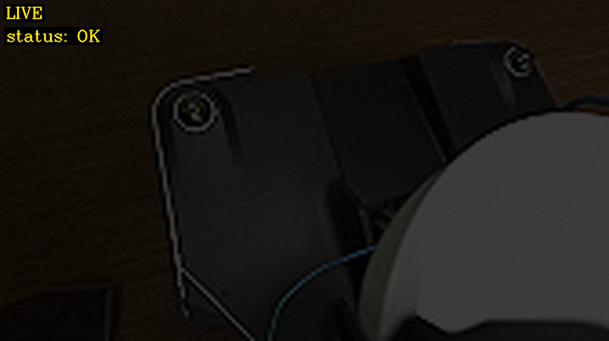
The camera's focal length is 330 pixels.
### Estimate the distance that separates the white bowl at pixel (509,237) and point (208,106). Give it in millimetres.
Roughly 385 millimetres

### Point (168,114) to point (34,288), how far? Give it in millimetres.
Roughly 338 millimetres

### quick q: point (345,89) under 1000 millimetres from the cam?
Yes

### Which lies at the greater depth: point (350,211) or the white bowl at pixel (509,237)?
Point (350,211)

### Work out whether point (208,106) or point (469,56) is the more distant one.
Point (469,56)

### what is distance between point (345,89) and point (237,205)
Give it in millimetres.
Roughly 269 millimetres

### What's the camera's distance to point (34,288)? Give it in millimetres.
Roughly 487 millimetres

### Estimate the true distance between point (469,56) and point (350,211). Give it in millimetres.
Roughly 356 millimetres

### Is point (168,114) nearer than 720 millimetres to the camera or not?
Yes

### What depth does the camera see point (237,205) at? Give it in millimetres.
Roughly 418 millimetres

